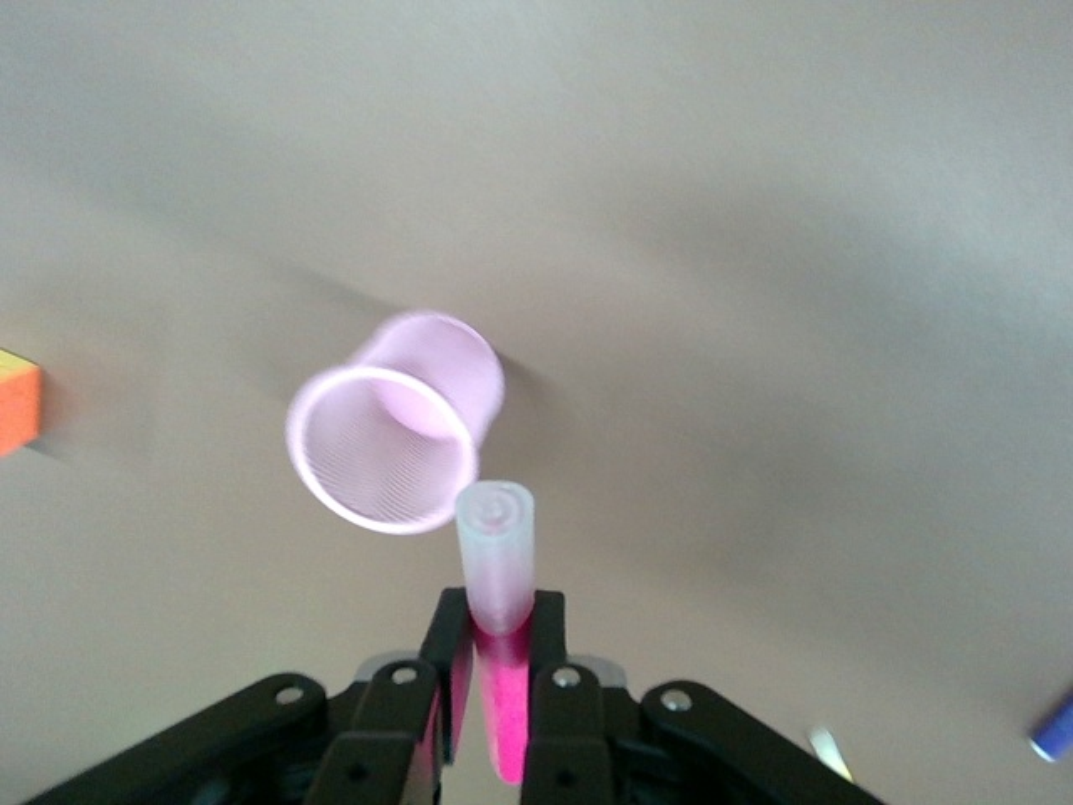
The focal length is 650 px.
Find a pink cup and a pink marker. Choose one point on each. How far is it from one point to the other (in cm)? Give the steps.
Pink cup: pixel (389, 426), depth ≈ 39.7 cm
Pink marker: pixel (493, 520), depth ≈ 12.8 cm
Gap in the image plane ≈ 8.4 cm
Depth gap = 39.7 − 12.8 = 26.9 cm
Distance = √(gap in the image plane² + depth gap²) = √(8.4² + 26.9²) = 28.2 cm
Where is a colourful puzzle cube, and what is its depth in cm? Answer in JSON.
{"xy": [20, 376], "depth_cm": 41.8}
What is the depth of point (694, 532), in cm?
42.1
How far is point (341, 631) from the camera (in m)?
0.499
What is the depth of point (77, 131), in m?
0.359
